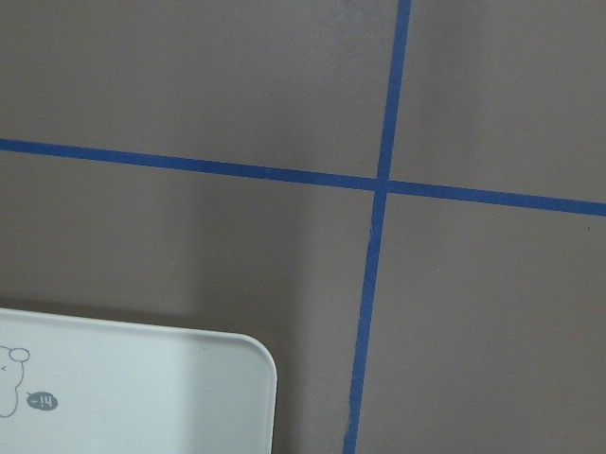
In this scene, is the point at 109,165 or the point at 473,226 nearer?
the point at 473,226

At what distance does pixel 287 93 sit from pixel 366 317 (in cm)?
19.6

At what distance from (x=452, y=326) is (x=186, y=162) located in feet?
0.844

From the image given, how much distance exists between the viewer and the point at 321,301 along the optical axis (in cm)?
36.0

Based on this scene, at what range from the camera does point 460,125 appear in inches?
13.72

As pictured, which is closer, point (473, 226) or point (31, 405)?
point (473, 226)

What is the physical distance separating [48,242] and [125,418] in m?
0.165

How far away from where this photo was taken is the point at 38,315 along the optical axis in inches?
14.64

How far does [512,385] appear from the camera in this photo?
350 millimetres

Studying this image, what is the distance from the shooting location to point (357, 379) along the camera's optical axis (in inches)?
14.15

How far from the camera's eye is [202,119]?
0.365 metres

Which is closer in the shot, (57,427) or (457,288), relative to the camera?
(457,288)

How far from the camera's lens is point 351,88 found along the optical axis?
0.355 m

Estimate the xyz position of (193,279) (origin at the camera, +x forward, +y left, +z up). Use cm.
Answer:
(36.8, 9.2, -4.6)

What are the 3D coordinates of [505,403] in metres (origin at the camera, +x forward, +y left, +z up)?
(0.351, -0.162, -0.143)

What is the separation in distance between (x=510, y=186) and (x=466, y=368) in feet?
0.493

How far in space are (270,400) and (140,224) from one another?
183 millimetres

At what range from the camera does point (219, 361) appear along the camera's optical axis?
365 mm

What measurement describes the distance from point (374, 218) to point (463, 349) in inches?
5.04

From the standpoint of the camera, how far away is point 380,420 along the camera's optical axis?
1.177 feet

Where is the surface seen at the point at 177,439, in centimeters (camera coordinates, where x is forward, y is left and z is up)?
(37.0, 10.7, -18.2)
